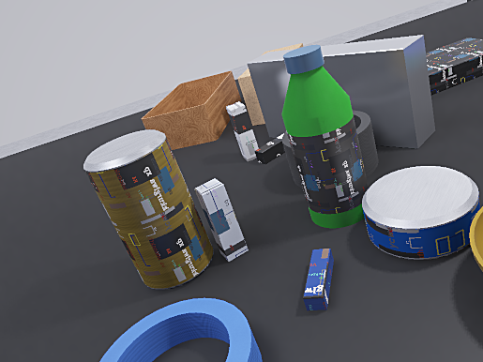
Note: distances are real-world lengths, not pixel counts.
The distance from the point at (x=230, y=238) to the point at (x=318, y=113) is 13.0 centimeters.
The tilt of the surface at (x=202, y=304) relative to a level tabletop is 0°.
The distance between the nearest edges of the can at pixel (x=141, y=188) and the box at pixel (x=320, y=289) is 9.5 centimeters.
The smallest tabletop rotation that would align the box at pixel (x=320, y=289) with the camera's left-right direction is 74°.
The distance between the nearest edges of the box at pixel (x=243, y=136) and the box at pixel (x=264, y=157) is 1.1 centimeters.
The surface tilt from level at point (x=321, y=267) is 1°.
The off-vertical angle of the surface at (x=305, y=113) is 28°.
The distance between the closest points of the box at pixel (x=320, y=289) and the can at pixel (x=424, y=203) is 3.3 centimeters.
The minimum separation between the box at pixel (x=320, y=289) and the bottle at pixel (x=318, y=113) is 4.4 centimeters.
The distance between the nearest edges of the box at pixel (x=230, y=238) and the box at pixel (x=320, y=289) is 6.9 centimeters.
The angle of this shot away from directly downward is 65°.
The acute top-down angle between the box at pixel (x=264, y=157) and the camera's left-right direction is 37°.
